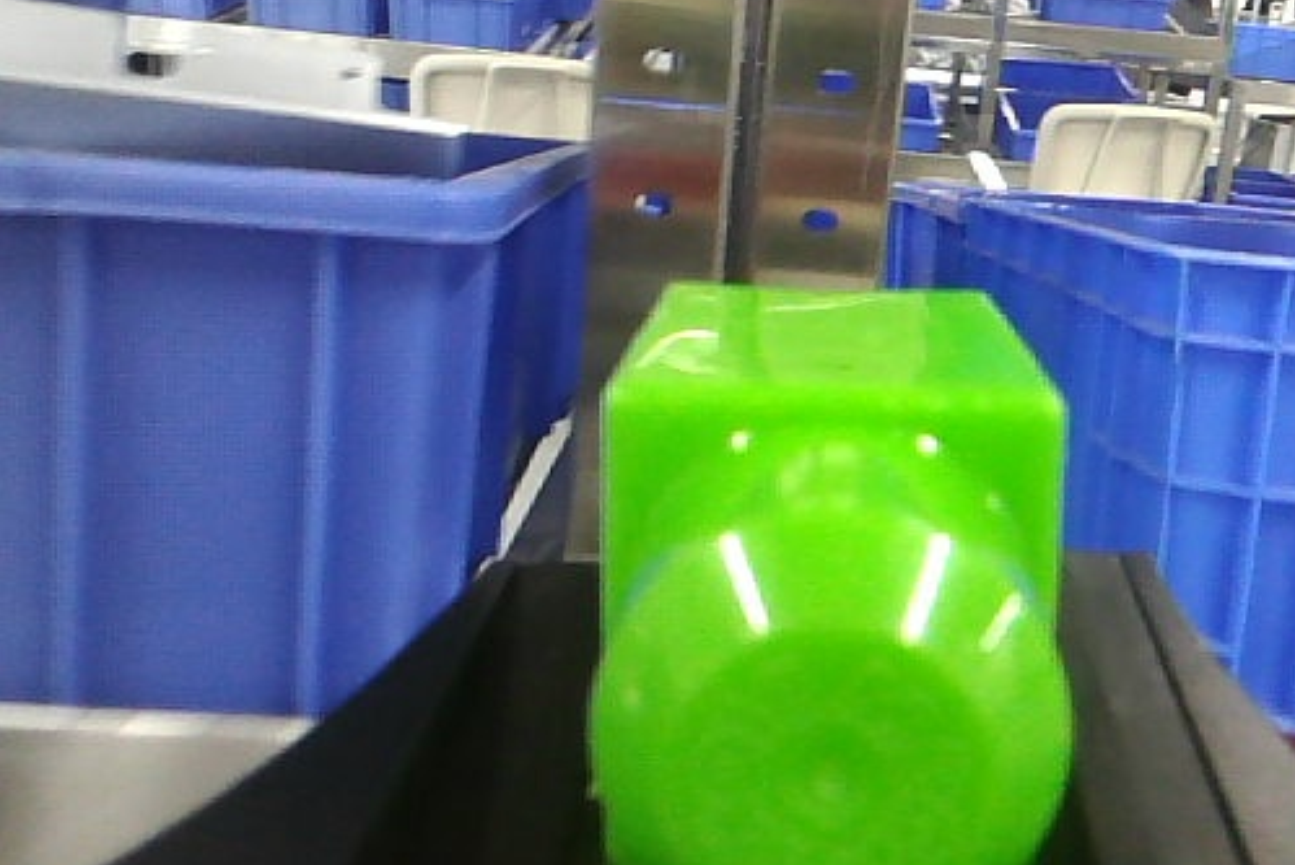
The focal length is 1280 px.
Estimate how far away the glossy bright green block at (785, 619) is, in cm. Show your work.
Actual span ~ 3.0 cm
Edge pixels: (600, 619), (1054, 619)
Span in pixels = 1054 - 600 = 454 px
Depth = focal length * actual span / span in pixels = 1280 * 3.0 / 454 = 8.5 cm
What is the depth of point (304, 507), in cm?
37.1
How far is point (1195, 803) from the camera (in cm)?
7.8
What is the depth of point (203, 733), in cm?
37.6
